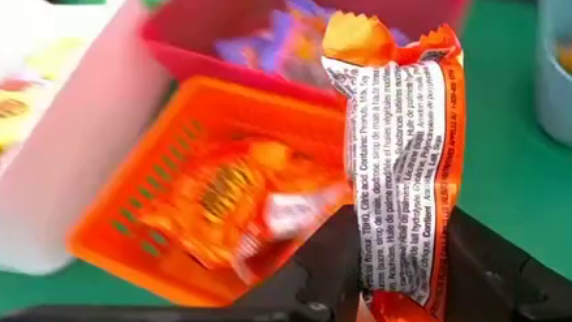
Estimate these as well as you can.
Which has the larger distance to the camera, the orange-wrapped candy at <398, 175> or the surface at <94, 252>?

the surface at <94, 252>

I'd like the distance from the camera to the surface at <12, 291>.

26.5 cm

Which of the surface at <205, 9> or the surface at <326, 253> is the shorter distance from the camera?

the surface at <326, 253>

